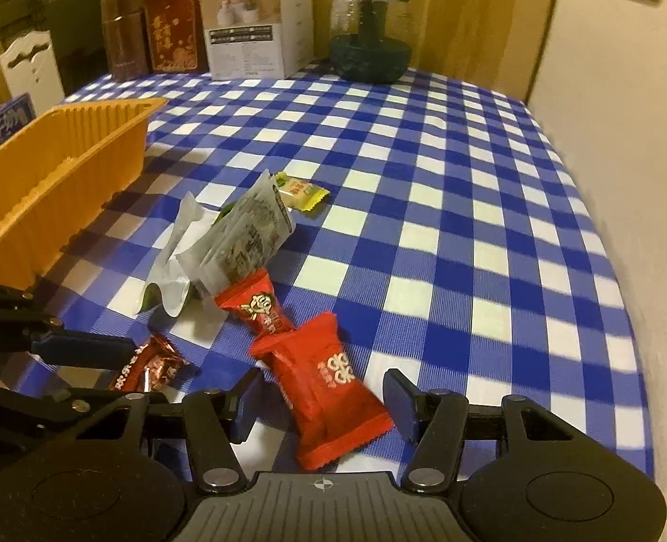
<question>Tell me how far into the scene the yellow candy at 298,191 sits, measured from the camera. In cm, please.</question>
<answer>25.9 cm</answer>
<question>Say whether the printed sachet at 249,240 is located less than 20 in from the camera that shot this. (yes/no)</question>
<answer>yes</answer>
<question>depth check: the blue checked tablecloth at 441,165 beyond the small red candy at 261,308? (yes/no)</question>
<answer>yes</answer>
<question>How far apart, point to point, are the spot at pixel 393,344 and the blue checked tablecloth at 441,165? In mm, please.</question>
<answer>208 mm</answer>
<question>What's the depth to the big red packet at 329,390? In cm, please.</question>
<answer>14.4 cm</answer>
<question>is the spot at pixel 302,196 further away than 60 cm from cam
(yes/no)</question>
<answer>no</answer>
